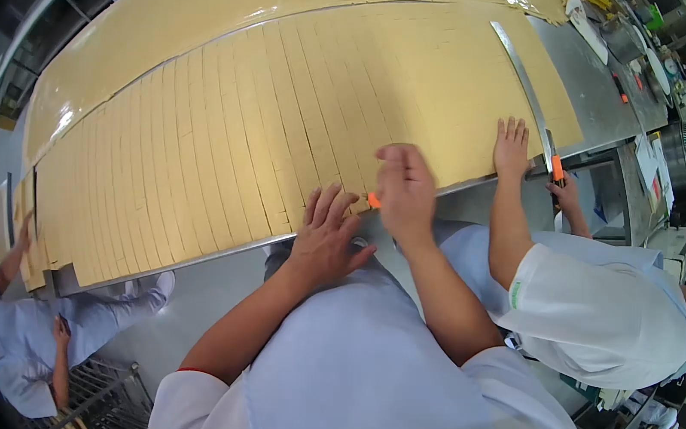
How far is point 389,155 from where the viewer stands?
1.035 ft

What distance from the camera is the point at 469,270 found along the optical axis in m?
0.503

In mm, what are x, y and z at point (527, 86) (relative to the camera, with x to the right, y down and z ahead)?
(481, -337, 515)

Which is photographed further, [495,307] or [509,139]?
[509,139]

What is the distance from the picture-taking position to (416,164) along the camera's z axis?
1.029 ft

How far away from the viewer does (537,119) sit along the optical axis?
0.511 metres

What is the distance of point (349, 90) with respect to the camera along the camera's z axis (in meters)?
0.494

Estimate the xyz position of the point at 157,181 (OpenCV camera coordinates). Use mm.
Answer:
(-406, -67, 472)

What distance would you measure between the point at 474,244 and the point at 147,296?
1605 millimetres

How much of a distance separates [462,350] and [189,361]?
1.314ft

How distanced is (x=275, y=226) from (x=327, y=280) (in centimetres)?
14.3

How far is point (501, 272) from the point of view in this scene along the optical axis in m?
0.327

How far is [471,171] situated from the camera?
504 mm

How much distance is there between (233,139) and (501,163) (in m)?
0.540

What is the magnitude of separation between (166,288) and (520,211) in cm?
183.1

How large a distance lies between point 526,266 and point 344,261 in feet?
0.903

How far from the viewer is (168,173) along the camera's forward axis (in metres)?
0.474

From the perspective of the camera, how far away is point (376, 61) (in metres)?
0.497

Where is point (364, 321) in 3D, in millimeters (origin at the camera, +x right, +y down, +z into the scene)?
(27, 147, 345)
